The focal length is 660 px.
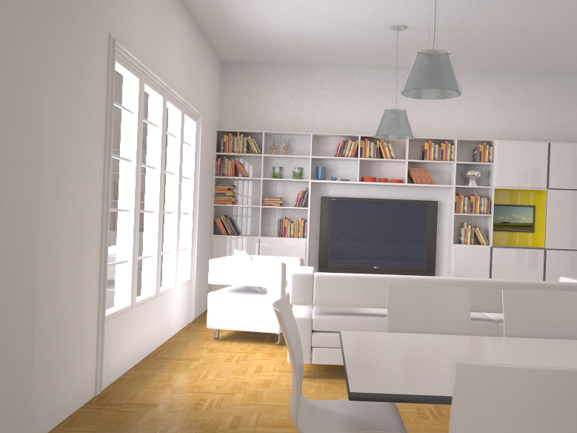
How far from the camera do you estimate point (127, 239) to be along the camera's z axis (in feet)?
17.7

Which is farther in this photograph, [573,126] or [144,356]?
[573,126]

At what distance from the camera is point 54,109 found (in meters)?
3.77

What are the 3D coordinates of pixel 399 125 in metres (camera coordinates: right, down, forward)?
(1.23, -1.00, 7.22)

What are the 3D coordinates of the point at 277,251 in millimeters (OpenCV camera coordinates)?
(-152, 487, 9111)

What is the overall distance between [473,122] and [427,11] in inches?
115

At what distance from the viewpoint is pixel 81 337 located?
4331mm

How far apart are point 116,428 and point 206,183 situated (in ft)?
16.3

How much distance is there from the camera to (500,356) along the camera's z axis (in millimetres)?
2817

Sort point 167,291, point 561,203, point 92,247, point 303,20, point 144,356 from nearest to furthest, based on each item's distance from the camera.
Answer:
point 92,247
point 144,356
point 167,291
point 303,20
point 561,203

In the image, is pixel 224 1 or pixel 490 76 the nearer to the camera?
pixel 224 1

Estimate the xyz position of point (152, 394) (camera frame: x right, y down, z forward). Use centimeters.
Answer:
(-96, 126, 470)

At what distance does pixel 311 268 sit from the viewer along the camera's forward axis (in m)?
5.77

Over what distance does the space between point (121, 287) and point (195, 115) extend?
3.00 m

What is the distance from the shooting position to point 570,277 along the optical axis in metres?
5.78

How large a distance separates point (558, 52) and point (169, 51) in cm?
489

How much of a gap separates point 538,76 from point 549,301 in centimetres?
647

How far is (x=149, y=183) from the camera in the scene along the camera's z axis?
6043 mm

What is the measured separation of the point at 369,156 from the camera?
9.12m

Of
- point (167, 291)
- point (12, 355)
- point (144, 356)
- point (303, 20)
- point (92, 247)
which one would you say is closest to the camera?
point (12, 355)

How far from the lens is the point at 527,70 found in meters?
9.12

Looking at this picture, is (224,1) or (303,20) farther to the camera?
(303,20)

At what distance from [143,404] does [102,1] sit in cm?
272
